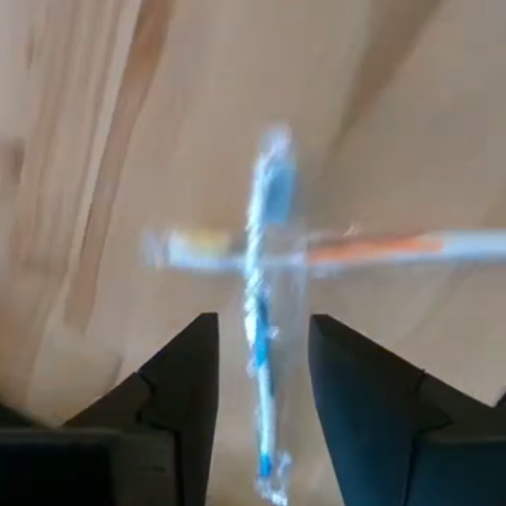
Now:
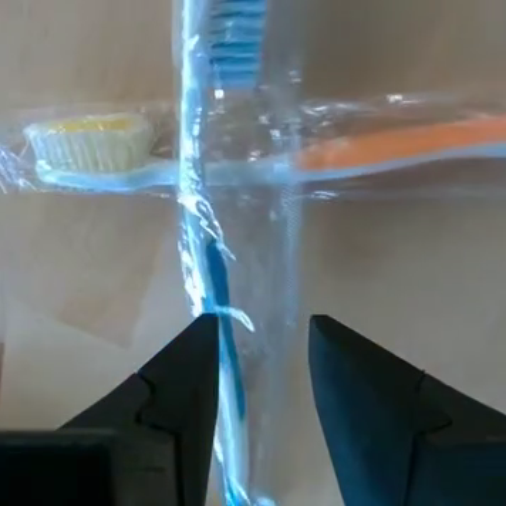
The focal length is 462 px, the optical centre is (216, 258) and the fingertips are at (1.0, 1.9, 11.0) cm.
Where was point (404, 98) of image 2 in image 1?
[356, 229]
